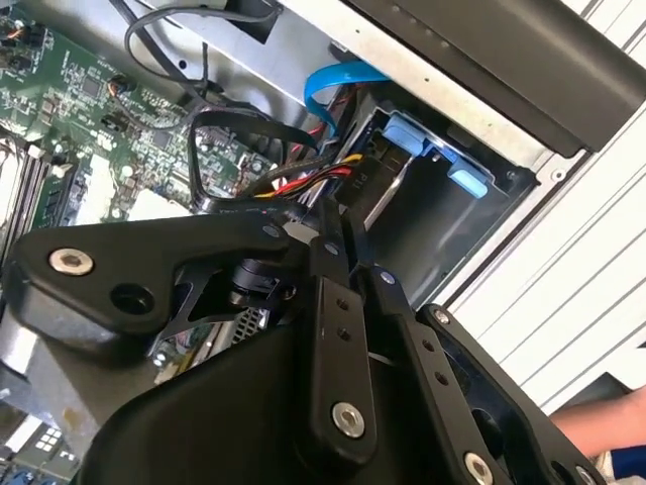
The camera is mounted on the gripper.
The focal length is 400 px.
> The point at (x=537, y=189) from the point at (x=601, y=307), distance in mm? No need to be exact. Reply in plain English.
roughly 275 mm
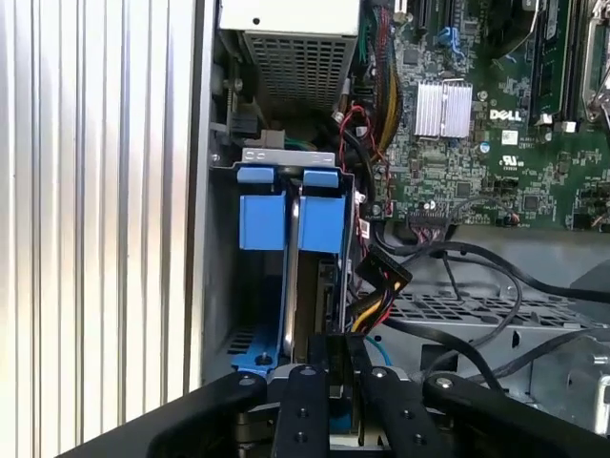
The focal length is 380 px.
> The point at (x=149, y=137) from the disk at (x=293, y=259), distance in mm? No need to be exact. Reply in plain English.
roughly 215 mm
